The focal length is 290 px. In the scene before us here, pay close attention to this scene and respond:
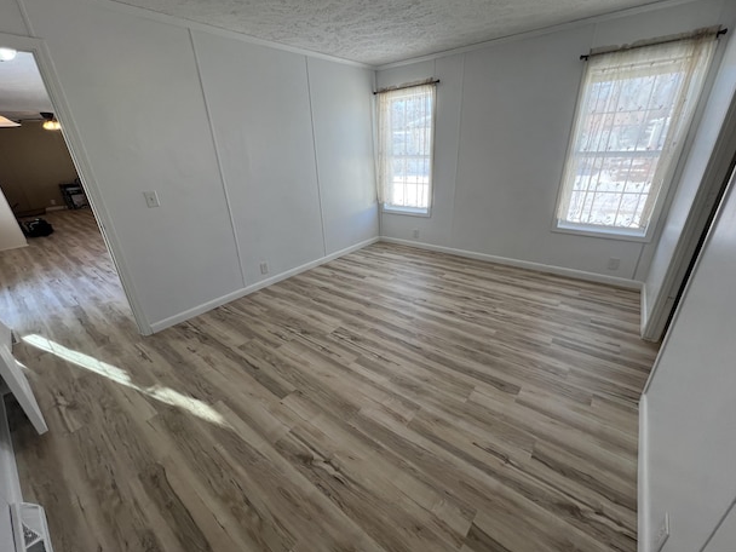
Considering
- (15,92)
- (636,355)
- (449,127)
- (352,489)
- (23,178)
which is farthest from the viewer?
(23,178)

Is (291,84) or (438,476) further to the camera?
(291,84)

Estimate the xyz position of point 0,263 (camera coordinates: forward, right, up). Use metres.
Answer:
(4.72, -5.89, 0.21)

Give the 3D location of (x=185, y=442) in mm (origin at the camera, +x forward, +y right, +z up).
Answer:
(1667, -1031, -941)

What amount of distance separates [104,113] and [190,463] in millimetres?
2493

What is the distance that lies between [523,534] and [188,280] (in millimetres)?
3108

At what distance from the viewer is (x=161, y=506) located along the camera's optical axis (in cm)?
136

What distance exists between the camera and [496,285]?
3.35 meters

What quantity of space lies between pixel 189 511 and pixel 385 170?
4.36m

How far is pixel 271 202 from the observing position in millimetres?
3427

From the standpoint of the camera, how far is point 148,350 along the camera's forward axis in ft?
8.10

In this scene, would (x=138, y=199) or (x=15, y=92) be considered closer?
(x=138, y=199)

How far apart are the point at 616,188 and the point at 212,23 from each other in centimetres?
407

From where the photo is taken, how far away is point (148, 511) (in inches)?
52.9

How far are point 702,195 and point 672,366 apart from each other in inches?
51.4

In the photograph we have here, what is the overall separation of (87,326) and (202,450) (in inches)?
88.7

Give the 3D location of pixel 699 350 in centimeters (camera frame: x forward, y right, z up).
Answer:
(111, 125, -28)

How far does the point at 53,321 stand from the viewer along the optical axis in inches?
117

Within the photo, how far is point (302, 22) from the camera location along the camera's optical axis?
254cm

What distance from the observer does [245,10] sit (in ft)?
7.45

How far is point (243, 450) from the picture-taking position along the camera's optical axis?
1.61 meters

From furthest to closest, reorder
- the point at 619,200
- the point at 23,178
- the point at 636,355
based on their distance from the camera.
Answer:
the point at 23,178 → the point at 619,200 → the point at 636,355

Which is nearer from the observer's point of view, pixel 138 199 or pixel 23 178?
pixel 138 199
